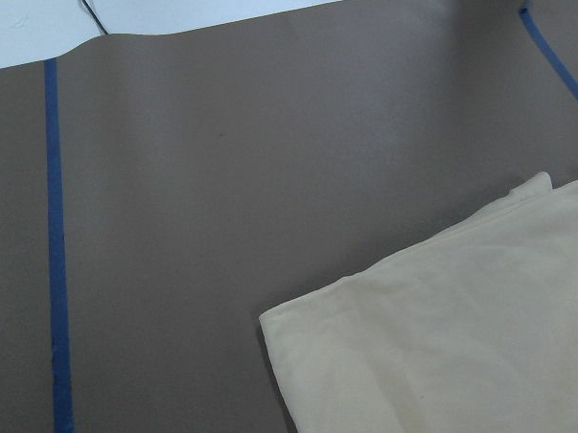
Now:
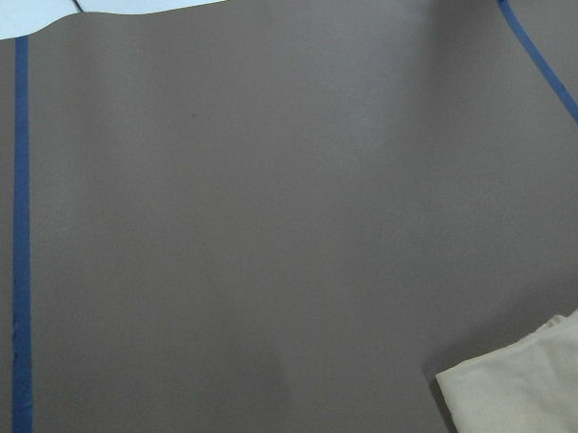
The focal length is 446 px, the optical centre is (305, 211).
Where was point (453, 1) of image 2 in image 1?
[475, 14]
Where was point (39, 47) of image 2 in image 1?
[67, 69]
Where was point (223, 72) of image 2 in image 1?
[249, 91]
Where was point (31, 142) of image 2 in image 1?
[63, 164]
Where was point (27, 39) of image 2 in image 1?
[55, 62]
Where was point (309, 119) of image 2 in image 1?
[335, 136]
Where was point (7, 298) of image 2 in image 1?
[44, 320]
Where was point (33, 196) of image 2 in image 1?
[66, 219]
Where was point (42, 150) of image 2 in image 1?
[74, 173]
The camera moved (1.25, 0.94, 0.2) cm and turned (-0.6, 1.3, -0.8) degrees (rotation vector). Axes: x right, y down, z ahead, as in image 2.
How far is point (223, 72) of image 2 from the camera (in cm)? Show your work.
Match in image 1: (249, 91)
Lens distortion: small
Corrected for the turn = (249, 91) rotated by (0.6, -1.3, 0.8) degrees = (240, 85)
Parallax in x = 240 - 223 = 17 px
Pixels from centre = 240 - 305 = -65 px
Depth = (focal length * move right - pixels from centre * move ahead) / parallax = (446 * 1.25 - (-65) * 0.2) / 17 = (557.5 - (-13)) / 17 = 570.5 / 17 = 33.6 cm
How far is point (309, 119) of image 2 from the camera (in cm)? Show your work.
Match in image 1: (335, 136)
Lens distortion: small
Corrected for the turn = (335, 136) rotated by (0.6, -1.3, 0.8) degrees = (326, 132)
Parallax in x = 326 - 309 = 17 px
Pixels from centre = 326 - 305 = 21 px
Depth = (focal length * move right - pixels from centre * move ahead) / parallax = (446 * 1.25 - 21 * 0.2) / 17 = (557.5 - 4.2) / 17 = 553.3 / 17 = 32.5 cm
